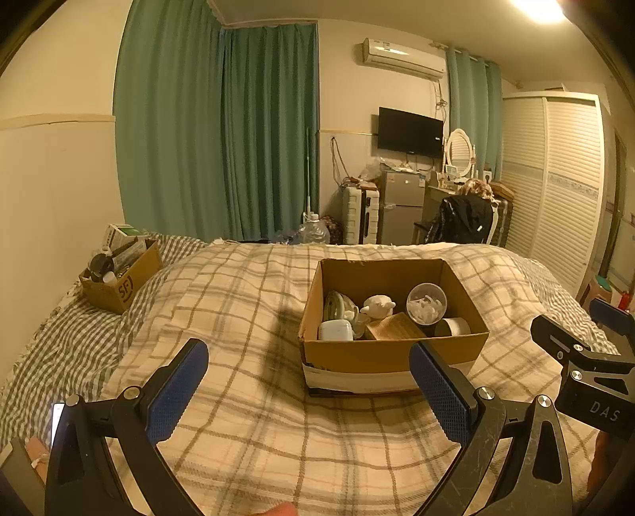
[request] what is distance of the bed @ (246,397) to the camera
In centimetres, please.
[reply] About 23.1 cm.
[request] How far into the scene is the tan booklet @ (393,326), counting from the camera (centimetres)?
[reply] Approximately 35.1 cm.
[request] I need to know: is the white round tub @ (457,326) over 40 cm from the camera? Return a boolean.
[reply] False
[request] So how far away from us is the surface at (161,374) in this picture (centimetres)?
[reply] 7.4 cm from the camera.
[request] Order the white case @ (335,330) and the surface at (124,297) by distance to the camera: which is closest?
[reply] That would be the white case @ (335,330).
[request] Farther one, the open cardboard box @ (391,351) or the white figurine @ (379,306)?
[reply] The white figurine is the farther one.
